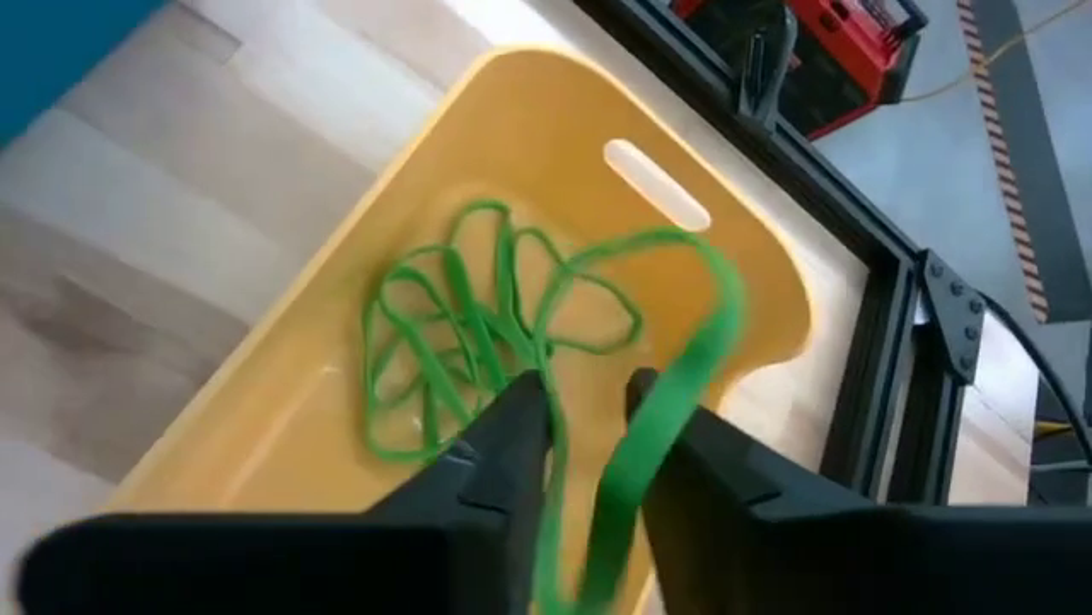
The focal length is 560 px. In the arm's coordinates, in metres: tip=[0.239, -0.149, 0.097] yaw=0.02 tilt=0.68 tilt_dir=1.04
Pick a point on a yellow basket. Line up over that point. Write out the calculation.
Yellow basket: pixel (260, 451)
Going straight down, the gripper lands at: (460, 408)
Error right in the image ≈ -0.065 m
Error up in the image ≈ -0.015 m
Image right, in the arm's axes = (cos(yaw), sin(yaw)) = (cos(0.02), sin(0.02)) = (1.000, 0.020)
Image up, in the arm's axes = (-sin(yaw), cos(yaw)) = (-0.020, 1.000)
Move = error right × image right + error up × image up = -0.065 × (1.000, 0.020) + (-0.015) × (-0.020, 1.000) = (-0.065, -0.016) m
Target = tip + move = (0.239, -0.149) + (-0.065, -0.016) = (0.174, -0.165) m
Distance to move = √((-0.065)² + (-0.016)²) = 0.067 m
Lined up to begin with (within 0.02 m)? 0.067 ≥ 0.02, so no
